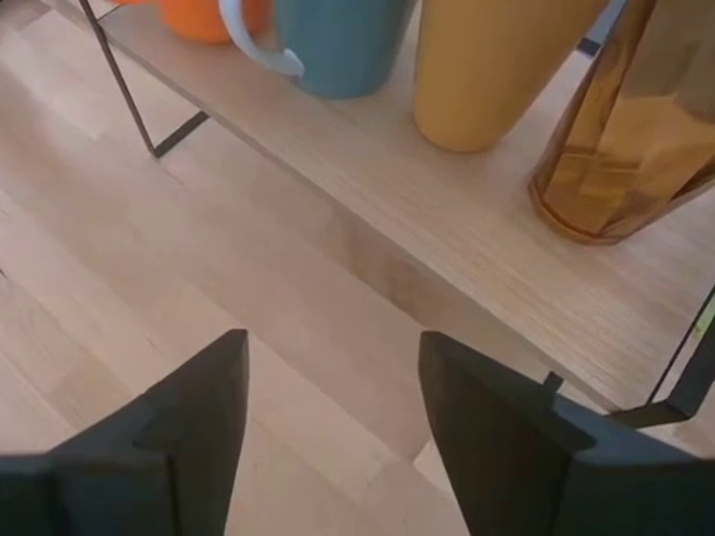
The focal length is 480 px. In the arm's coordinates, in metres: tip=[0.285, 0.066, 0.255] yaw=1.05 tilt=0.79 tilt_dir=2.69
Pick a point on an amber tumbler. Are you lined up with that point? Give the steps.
Amber tumbler: pixel (668, 121)
Where the gripper would land if lowered vertically: (336, 441)
Gap right in the picture ≈ 0.127 m
Gap up in the picture ≈ 0.096 m
Picture right, in the arm's axes = (cos(yaw), sin(yaw)) = (cos(1.05), sin(1.05)) = (0.498, 0.867)
Picture up, in the arm's axes = (-sin(yaw), cos(yaw)) = (-0.867, 0.498)
Move = gap right × picture right + gap up × picture up = 0.127 × (0.498, 0.867) + 0.096 × (-0.867, 0.498) = (-0.020, 0.158) m
Target = tip + move = (0.285, 0.066) + (-0.020, 0.158) = (0.265, 0.224) m
Distance to move = √((-0.020)² + 0.158²) = 0.159 m
Lined up (within 0.02 m)? 0.159 ≥ 0.02, so no
